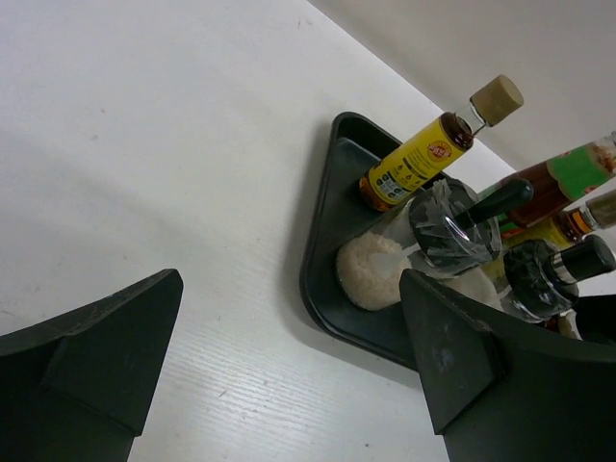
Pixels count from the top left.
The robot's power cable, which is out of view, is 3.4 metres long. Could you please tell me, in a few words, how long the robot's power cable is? 3.4 metres
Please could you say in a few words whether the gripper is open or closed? It is open.
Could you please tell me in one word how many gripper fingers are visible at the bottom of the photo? Two
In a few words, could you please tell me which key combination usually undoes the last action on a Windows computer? Ctrl + Z
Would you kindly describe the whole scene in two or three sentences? A black tray holding several bottles and jars sits on a pale surface with a faint wood grain. One bottle has a yellow label, and a clear jar holds a white substance with a dark-handled utensil in it. Dark gripper fingers reach in from the lower edge of the view.
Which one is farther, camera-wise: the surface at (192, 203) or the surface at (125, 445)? surface at (192, 203)
